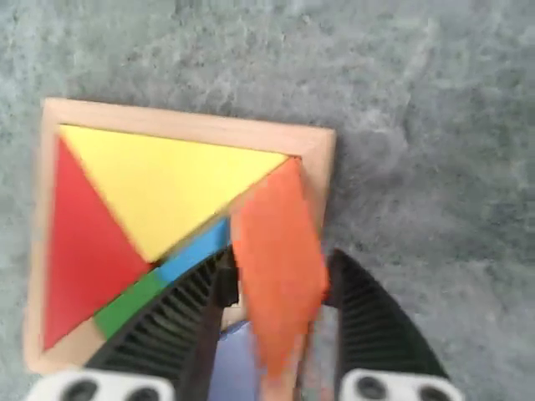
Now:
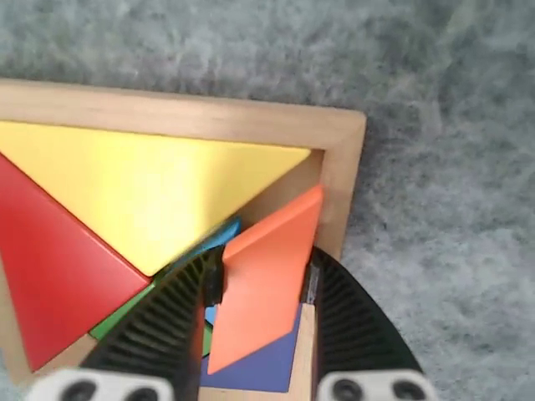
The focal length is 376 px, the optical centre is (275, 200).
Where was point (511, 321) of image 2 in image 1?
[503, 379]
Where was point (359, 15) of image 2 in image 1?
[337, 65]
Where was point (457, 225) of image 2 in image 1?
[431, 254]
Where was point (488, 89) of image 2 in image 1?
[447, 125]
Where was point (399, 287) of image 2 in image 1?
hidden
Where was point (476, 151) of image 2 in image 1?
[441, 180]
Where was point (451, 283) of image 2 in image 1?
[431, 319]
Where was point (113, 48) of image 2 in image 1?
[167, 85]
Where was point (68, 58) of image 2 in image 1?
[137, 90]
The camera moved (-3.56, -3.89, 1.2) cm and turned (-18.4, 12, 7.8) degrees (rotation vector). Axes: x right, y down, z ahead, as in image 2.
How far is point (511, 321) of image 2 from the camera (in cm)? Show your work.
In image 1: (503, 379)
Lens distortion: small
With the camera's turn undone = (503, 379) rotated by (18.4, -12, -7.8) degrees = (404, 215)
Disparity in x = 404 - 511 = -107 px
Pixels from centre = 404 - 275 = 129 px
Depth = (focal length × move right - pixels from centre × move ahead) / disparity = (376 × (-3.56) - 129 × 1.2) / (-107) = (-1338.56 - 154.8) / (-107) = -1493.36 / (-107) = 14.0 cm
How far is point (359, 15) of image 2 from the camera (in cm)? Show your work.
In image 1: (337, 65)
Lens distortion: small
With the camera's turn undone = (337, 65) rotated by (18.4, -12, -7.8) degrees = (230, -97)
Disparity in x = 230 - 359 = -129 px
Pixels from centre = 230 - 275 = -45 px
Depth = (focal length × move right - pixels from centre × move ahead) / disparity = (376 × (-3.56) - (-45) × 1.2) / (-129) = (-1338.56 - (-54)) / (-129) = -1284.56 / (-129) = 10.0 cm
